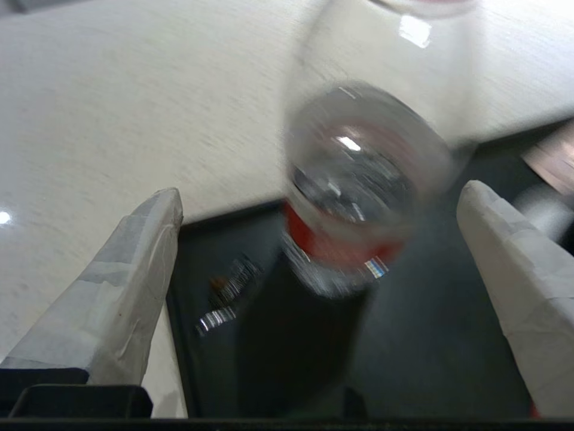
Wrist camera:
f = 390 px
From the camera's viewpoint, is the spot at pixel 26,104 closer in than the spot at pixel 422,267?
No.

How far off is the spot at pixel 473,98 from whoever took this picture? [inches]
13.0

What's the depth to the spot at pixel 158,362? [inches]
9.3

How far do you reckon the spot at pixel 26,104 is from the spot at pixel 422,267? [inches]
13.6

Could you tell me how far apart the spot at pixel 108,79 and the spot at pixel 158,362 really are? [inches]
9.8

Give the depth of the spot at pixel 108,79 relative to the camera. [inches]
13.6

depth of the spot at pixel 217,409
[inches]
8.7

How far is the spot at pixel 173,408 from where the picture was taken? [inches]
8.8

